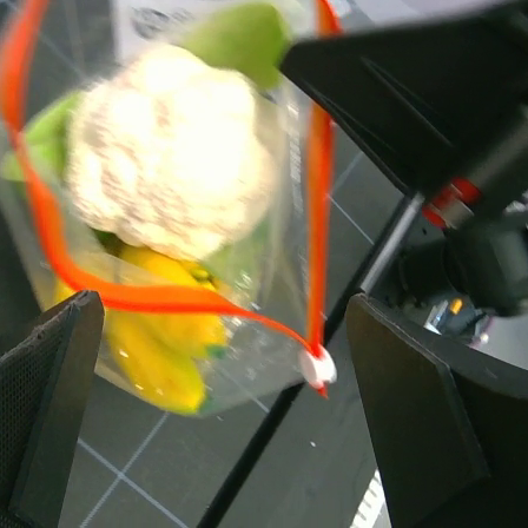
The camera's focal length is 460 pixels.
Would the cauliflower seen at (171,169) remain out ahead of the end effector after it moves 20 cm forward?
No
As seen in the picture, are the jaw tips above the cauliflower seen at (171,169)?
No
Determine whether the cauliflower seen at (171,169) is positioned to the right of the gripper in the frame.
No
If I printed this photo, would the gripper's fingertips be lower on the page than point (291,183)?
Yes
